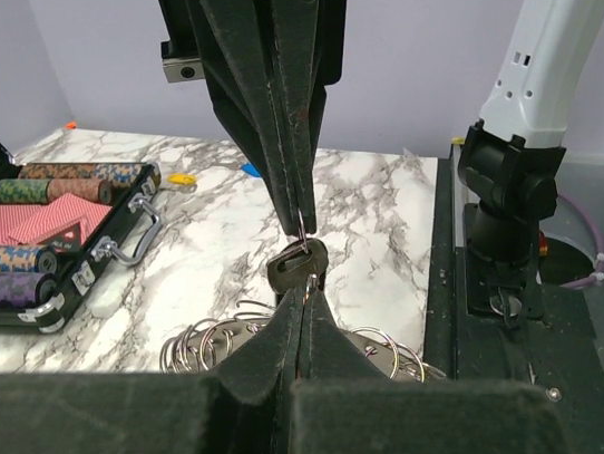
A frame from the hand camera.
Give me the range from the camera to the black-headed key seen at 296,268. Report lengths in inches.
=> 6.5
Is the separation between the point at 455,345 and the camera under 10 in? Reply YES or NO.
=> NO
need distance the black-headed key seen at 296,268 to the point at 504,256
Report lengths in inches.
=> 13.9
